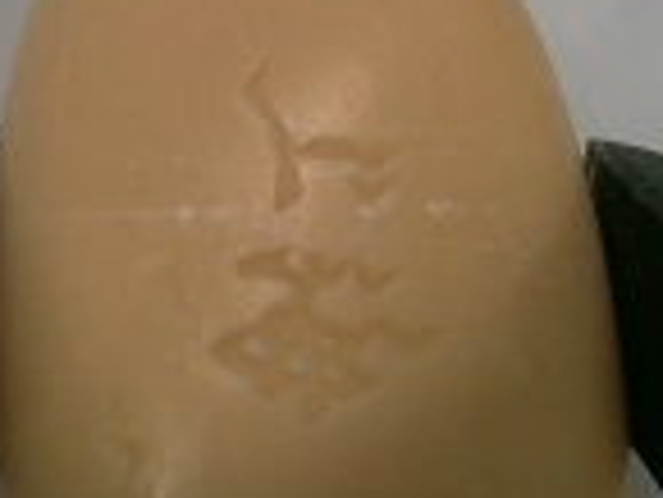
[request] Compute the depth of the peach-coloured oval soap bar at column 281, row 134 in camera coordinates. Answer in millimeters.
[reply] 78 mm.
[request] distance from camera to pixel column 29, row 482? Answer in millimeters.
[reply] 72 mm.
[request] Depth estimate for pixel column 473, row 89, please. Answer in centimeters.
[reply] 8.4 cm.
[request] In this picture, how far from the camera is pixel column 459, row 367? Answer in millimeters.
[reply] 75 mm.
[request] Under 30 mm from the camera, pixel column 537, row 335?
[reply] No.
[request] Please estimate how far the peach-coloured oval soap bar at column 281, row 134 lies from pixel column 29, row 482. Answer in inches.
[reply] 1.3 in.
